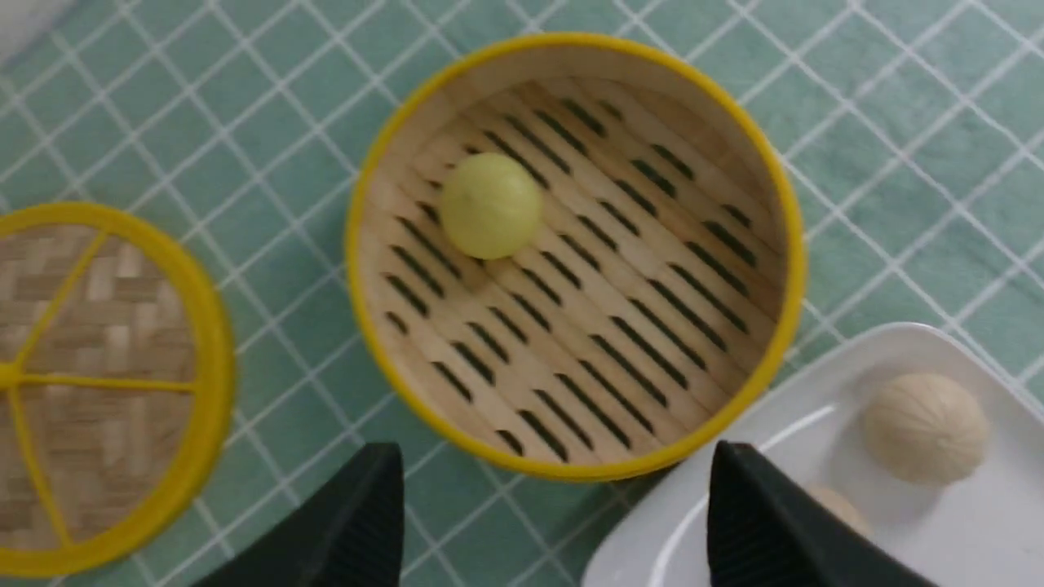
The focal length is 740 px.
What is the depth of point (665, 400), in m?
0.37
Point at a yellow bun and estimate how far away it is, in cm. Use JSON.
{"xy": [491, 205], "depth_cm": 37.2}
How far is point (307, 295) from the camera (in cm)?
45.1
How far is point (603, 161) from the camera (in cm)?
40.1
